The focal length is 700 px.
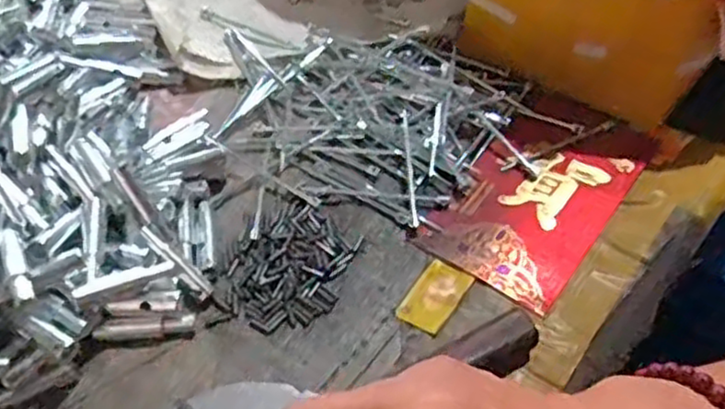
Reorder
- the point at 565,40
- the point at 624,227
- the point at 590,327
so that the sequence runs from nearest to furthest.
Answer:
the point at 590,327 → the point at 624,227 → the point at 565,40

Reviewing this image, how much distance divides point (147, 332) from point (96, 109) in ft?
0.47

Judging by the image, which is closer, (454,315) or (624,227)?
(454,315)

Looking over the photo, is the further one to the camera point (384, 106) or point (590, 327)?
point (384, 106)

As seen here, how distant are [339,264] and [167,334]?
97mm

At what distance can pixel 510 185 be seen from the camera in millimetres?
425

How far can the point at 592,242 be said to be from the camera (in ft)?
1.31

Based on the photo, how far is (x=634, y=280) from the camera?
38.4 cm

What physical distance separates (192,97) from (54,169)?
121mm

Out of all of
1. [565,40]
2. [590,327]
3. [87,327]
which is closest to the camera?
[87,327]

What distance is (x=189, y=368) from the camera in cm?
34.1

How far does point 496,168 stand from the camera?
0.43 metres

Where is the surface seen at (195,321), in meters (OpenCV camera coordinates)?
(-0.086, 0.060, 0.357)

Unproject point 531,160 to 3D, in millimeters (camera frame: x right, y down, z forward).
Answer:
(106, -27, 438)

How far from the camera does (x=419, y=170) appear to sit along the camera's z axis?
1.415 feet

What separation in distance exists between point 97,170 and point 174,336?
4.08 inches

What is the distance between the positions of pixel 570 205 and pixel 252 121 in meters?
0.21

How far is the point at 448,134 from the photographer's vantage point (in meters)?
0.45

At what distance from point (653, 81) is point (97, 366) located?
371 mm

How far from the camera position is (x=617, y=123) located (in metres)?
0.45

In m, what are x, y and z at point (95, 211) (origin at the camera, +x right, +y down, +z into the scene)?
(-0.141, 0.004, 0.367)

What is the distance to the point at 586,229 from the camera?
408mm

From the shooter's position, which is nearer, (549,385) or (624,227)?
(549,385)
